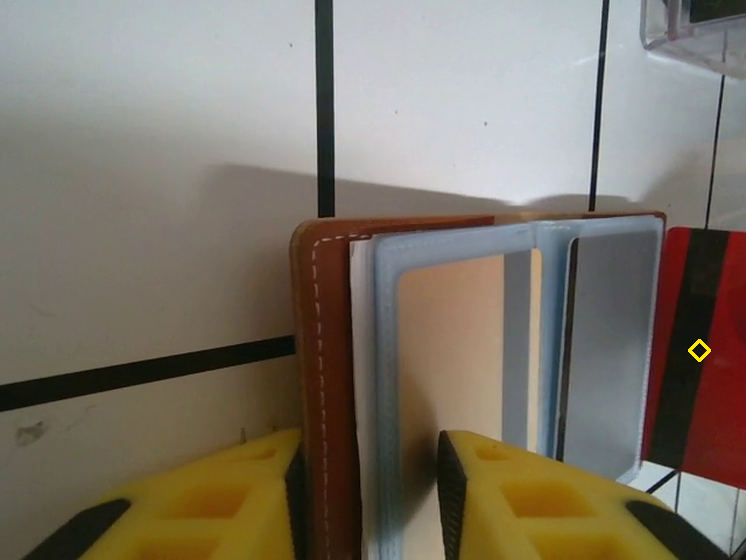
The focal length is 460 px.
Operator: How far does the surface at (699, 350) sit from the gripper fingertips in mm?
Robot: 132 mm
